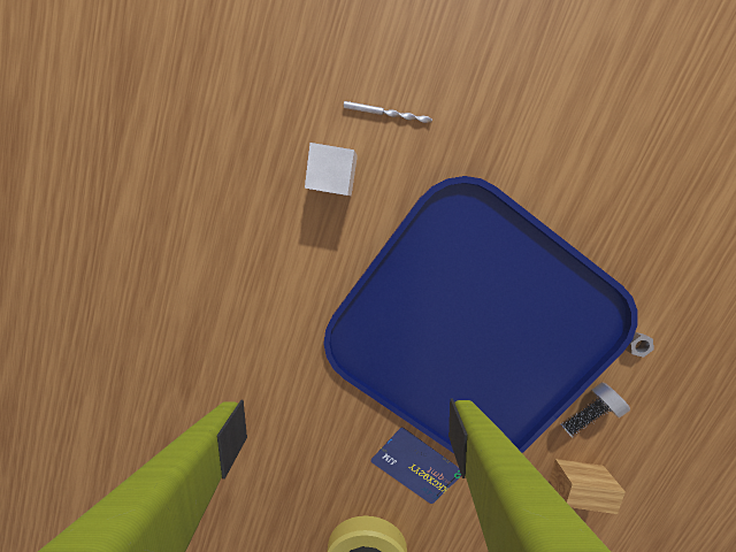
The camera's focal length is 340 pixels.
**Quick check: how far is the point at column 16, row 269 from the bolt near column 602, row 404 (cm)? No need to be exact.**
The distance is about 58 cm.

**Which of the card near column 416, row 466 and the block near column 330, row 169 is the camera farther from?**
It would be the card.

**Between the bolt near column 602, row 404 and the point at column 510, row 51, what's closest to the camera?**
It looks like the point at column 510, row 51 is nearer.

